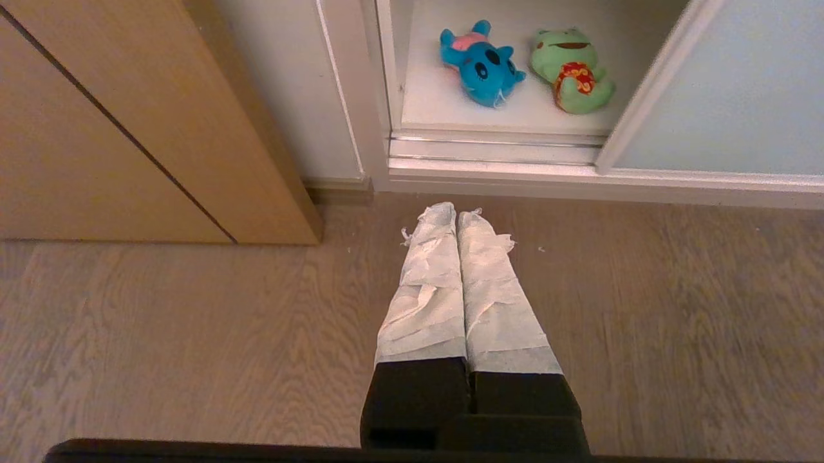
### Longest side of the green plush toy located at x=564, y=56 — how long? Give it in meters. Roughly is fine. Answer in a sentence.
At its longest, the green plush toy located at x=564, y=56 measures roughly 0.18 m.

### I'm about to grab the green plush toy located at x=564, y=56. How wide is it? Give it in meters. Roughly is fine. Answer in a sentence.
The green plush toy located at x=564, y=56 is roughly 0.11 m across.

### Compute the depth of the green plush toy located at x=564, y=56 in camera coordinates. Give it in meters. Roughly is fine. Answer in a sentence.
The depth at the green plush toy located at x=564, y=56 is 0.79 m.

